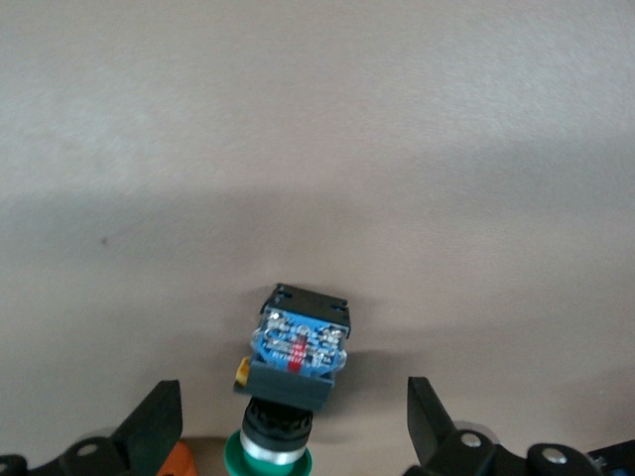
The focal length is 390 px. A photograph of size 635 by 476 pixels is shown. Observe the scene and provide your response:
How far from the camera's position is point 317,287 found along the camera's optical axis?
6.63 inches

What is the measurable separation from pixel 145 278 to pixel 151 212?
0.030 meters

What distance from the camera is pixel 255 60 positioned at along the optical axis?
148 millimetres

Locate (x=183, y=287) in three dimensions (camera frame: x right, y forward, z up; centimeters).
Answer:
(-6.1, 16.9, -2.0)

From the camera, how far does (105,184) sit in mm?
159

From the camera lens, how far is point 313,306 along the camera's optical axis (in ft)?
0.512

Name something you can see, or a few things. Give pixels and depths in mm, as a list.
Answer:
- loose green button (292, 382): 148 mm

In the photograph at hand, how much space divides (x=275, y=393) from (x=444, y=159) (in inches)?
4.52

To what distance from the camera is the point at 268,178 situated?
15.8 cm

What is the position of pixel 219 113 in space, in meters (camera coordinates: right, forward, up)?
(-0.040, 0.152, 0.051)

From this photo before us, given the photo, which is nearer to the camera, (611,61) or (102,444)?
(102,444)

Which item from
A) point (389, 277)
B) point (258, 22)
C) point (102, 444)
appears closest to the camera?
point (102, 444)

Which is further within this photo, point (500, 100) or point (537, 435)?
point (537, 435)

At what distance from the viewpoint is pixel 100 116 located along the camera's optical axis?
153 millimetres

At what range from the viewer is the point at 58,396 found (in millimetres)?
182

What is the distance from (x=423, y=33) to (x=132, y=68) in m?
0.113

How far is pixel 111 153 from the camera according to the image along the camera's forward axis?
0.156 m

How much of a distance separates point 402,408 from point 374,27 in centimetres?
16.5
